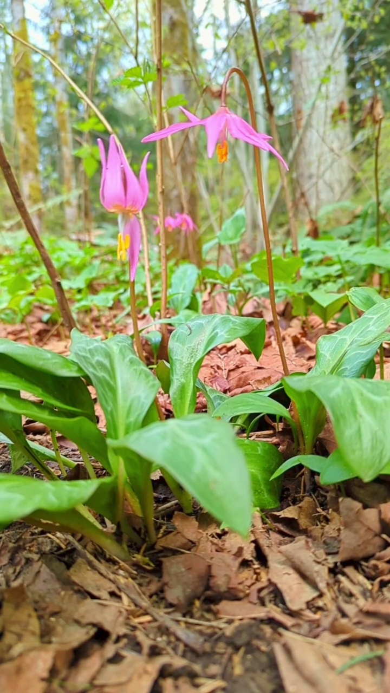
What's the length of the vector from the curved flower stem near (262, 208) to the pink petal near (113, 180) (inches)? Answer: 2.8 in
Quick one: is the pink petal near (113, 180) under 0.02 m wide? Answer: yep
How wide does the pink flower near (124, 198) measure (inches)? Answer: 0.9 in
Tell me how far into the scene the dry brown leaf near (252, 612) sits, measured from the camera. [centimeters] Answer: 20.7 cm
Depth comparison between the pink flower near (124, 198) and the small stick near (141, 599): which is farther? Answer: the pink flower
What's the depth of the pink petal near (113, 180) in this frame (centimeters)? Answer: 27.2 cm
